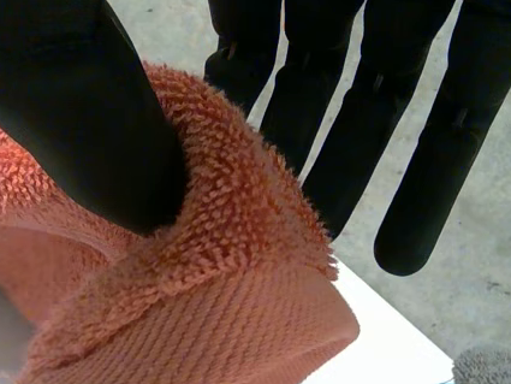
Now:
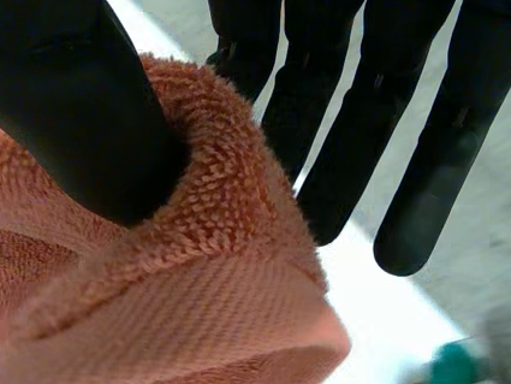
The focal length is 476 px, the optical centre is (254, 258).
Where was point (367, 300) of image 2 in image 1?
[366, 348]
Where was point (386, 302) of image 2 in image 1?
[387, 349]
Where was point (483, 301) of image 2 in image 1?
[486, 342]
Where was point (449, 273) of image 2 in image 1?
[450, 317]
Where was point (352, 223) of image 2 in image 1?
[354, 274]
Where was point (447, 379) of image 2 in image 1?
out of view
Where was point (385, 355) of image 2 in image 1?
out of view
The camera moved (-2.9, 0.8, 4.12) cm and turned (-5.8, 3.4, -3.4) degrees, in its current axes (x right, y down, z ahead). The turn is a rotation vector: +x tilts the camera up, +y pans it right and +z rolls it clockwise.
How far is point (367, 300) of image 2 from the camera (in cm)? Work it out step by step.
In image 1: (366, 348)
Lens distortion: small
Corrected for the turn = (366, 348) rotated by (5.8, -3.4, 3.4) degrees = (331, 304)
Parallax in x = 331 - 367 = -36 px
Pixels from centre = 331 - 254 = 77 px
Depth = (focal length * move right - pixels from centre * move ahead) / parallax = (476 * (-2.9) - 77 * 4.12) / (-36) = (-1380.4 - 317.24) / (-36) = -1697.64 / (-36) = 47.2 cm
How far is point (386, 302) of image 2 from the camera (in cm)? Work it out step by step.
In image 1: (387, 349)
Lens distortion: small
Corrected for the turn = (387, 349) rotated by (5.8, -3.4, 3.4) degrees = (351, 306)
Parallax in x = 351 - 386 = -35 px
Pixels from centre = 351 - 254 = 97 px
Depth = (focal length * move right - pixels from centre * move ahead) / parallax = (476 * (-2.9) - 97 * 4.12) / (-35) = (-1380.4 - 399.64) / (-35) = -1780.04 / (-35) = 50.9 cm
